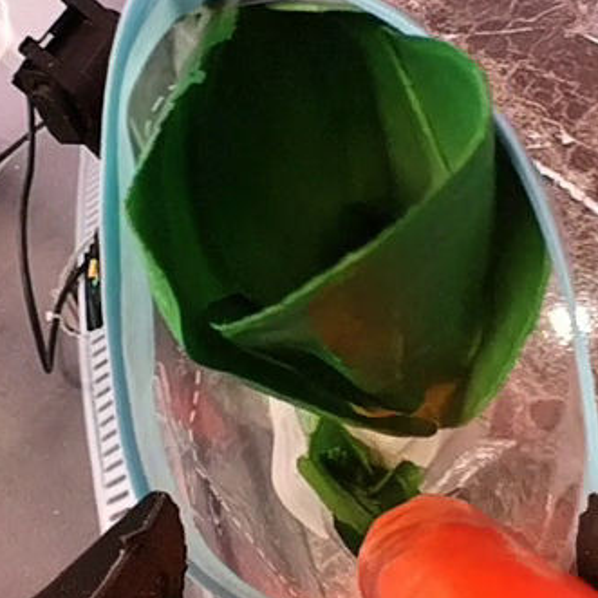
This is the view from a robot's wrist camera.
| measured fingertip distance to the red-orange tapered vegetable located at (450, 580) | 21 mm. |
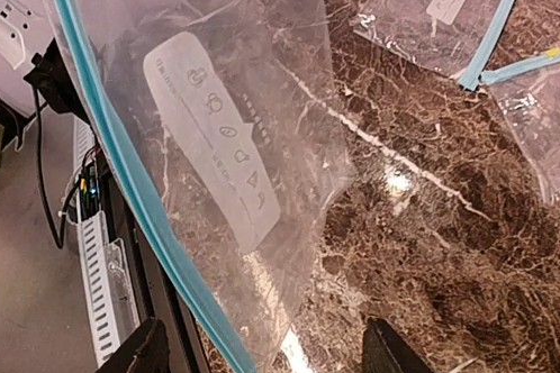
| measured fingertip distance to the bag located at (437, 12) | 347 mm. |
